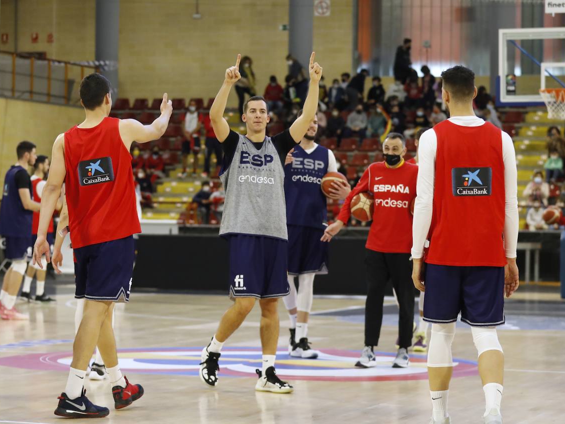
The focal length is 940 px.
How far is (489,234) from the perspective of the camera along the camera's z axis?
17.2ft

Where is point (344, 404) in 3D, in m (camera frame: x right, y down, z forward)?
(0.42, 1.31, 6.42)

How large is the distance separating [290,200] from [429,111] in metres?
16.2

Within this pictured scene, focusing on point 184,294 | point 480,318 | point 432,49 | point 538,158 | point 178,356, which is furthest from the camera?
point 432,49

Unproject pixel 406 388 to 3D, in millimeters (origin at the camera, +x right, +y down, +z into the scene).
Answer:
(934, 1328, 7112)

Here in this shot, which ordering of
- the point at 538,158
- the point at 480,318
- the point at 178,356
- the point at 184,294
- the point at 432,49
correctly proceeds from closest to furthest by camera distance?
the point at 480,318, the point at 178,356, the point at 184,294, the point at 538,158, the point at 432,49

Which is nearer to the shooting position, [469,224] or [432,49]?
[469,224]

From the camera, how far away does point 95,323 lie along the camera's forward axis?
599 centimetres

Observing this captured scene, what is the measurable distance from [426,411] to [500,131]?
6.31 feet

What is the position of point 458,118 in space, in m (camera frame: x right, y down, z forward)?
(1.01, -0.53, 5.38)

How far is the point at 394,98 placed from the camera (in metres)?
25.0

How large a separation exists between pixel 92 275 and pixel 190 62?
26.1 metres

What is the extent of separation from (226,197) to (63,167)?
1356 millimetres

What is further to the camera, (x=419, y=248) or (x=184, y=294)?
(x=184, y=294)

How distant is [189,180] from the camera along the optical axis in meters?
26.3

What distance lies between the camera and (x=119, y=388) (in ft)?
20.4

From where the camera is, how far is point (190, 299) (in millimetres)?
15641

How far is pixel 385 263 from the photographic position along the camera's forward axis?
8.35 meters

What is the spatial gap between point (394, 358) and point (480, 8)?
900 inches

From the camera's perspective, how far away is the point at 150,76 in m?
31.7

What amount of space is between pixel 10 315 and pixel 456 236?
8.19 meters

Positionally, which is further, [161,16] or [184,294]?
[161,16]

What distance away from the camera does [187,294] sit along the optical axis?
661 inches
